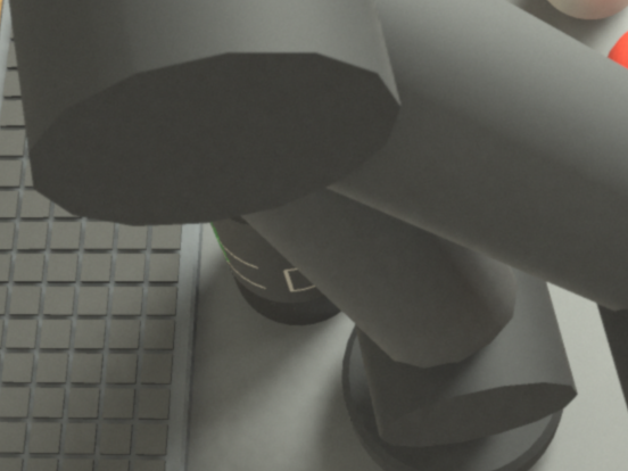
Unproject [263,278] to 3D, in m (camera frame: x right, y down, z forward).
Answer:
(-0.025, 0.021, 0.720)

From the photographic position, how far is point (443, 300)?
528mm

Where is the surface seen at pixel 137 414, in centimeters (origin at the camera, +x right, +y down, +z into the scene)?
(-9.3, 9.5, 76.3)

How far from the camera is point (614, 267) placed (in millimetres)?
411

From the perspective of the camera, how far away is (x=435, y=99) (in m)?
0.357

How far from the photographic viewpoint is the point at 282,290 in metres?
0.733

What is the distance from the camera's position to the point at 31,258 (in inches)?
31.40

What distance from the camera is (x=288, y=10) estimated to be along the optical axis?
0.304m

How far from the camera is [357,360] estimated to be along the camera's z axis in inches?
29.22

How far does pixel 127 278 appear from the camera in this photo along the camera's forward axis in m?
0.788

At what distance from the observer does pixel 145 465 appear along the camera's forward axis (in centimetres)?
75.0
